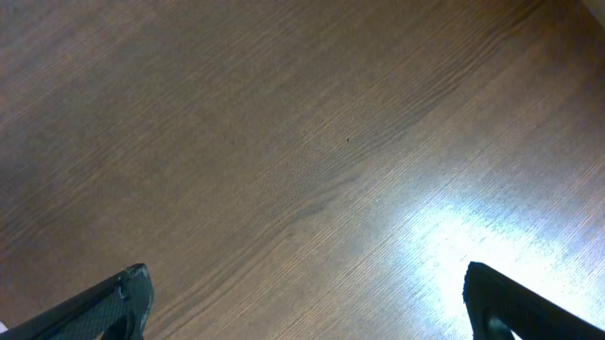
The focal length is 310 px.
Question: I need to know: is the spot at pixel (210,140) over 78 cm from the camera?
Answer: No.

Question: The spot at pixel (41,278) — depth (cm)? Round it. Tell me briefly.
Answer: Maybe 30 cm.

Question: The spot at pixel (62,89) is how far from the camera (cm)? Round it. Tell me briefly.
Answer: Somewhere near 32 cm.

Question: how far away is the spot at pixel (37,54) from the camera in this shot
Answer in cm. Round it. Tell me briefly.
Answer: Close to 32 cm.

